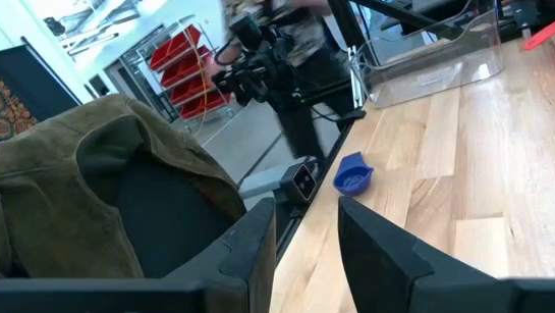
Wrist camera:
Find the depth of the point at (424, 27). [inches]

Along the camera's viewing axis, the point at (424, 27) is 27.4 in out.

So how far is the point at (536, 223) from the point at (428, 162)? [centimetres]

A straight line from the point at (536, 223) to the point at (428, 162) would be 16.0 cm long.

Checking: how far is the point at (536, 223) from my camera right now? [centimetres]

The z-distance from the camera to the point at (536, 223) is 28.9 cm.

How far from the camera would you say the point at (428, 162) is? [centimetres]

Relative to the camera, the point at (428, 162) sits at a depth of 43.8 cm.

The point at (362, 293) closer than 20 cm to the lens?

yes

